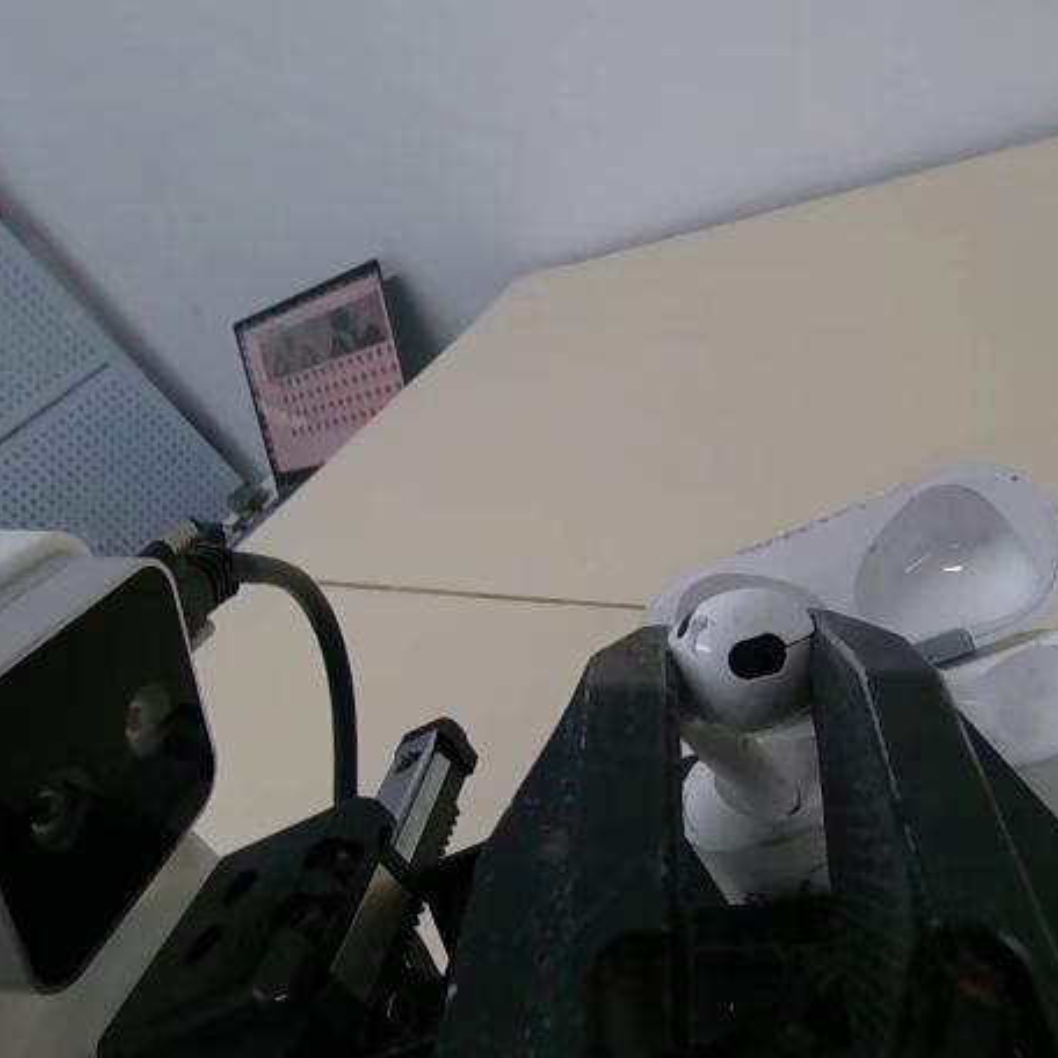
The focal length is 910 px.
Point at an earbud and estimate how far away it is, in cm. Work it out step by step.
Position in the image: (741, 650)
Edge pixels: (742, 590), (742, 732)
Apparent span = 732 − 590 = 142 px
True span ≈ 1.5 cm
Distance from the camera = focal length × true span ÷ apparent span = 910 × 1.5 ÷ 142 = 9.6 cm
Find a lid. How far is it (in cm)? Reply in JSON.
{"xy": [957, 551], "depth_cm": 11.5}
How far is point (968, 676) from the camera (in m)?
0.105
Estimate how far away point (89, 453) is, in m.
1.070
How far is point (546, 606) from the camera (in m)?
0.407
